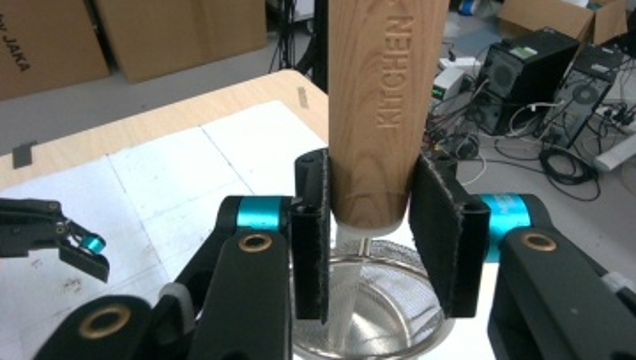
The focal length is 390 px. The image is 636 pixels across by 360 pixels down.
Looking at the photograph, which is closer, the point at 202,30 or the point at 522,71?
the point at 522,71

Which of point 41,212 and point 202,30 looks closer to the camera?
point 41,212

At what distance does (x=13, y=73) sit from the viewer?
1.599 meters

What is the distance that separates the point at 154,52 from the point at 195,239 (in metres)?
1.597

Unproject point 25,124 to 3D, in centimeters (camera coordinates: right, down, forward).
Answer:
(-117.9, -22.6, 157.4)

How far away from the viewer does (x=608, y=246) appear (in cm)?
127.1

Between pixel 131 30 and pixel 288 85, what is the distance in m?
1.295

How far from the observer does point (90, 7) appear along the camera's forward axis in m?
1.690

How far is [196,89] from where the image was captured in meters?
1.808

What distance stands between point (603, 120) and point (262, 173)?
1.908 meters

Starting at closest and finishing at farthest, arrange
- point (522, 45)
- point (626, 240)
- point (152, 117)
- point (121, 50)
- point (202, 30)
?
point (152, 117), point (626, 240), point (522, 45), point (121, 50), point (202, 30)

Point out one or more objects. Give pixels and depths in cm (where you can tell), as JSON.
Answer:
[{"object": "mesh ring", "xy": [371, 309]}, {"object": "handle", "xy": [386, 62], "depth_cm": 7.7}]

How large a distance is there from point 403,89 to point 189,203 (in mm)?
423

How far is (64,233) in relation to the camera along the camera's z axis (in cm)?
29.3

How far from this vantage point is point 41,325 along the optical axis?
1.173 ft

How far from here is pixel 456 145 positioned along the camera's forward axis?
1.561m

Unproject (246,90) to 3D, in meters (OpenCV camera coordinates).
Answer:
(-0.124, -0.156, 0.671)

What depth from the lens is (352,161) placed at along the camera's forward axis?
90 millimetres
